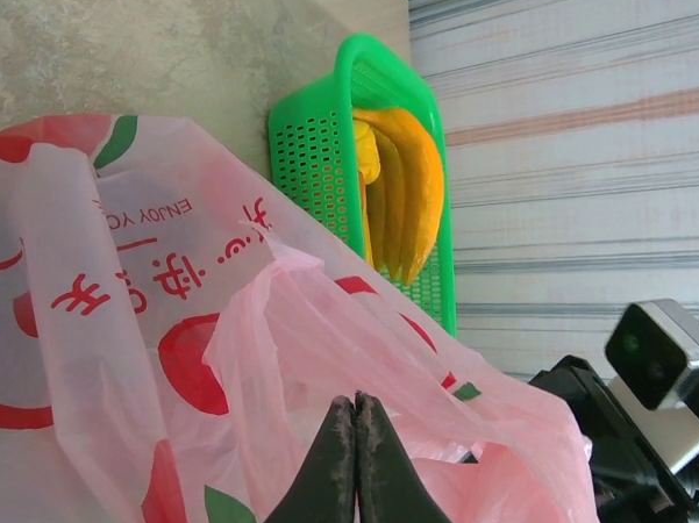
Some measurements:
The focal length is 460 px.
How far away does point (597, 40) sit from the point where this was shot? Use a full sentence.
The distance between the lens and point (597, 40) is 69.0 centimetres.

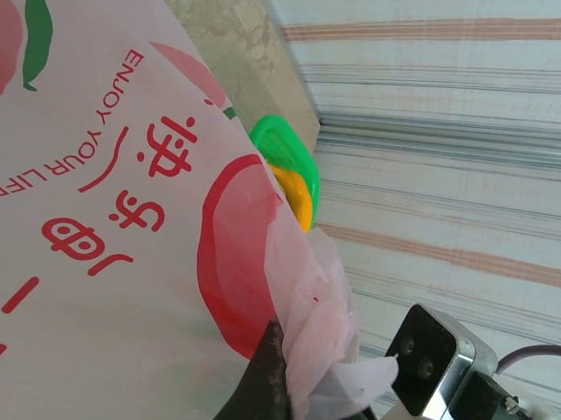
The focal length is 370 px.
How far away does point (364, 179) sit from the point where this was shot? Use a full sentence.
The distance between the lens and point (364, 179) is 86.3 centimetres.

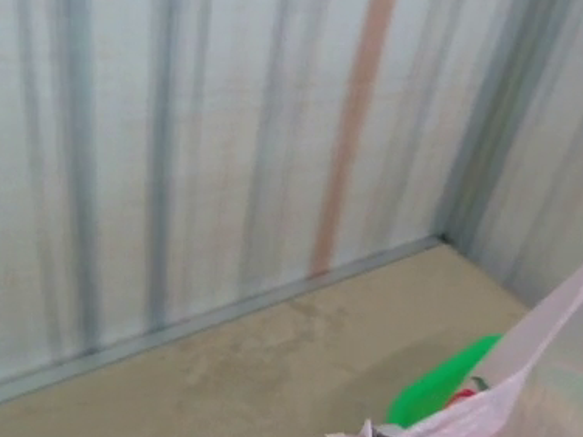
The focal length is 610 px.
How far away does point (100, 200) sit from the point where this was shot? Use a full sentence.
The distance between the lens and point (100, 200) is 64.7 centimetres.

